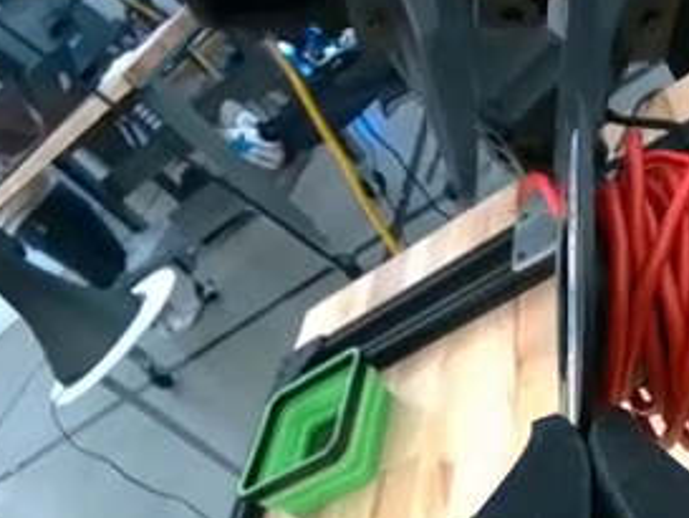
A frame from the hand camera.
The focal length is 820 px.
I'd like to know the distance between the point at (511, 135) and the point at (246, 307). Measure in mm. about 3171 millimetres
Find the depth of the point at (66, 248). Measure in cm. about 387.3 centimetres
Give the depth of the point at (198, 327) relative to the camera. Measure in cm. about 392.2 centimetres
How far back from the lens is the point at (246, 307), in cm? about 368.4 centimetres
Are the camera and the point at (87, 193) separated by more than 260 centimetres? yep
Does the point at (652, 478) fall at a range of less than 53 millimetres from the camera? nope
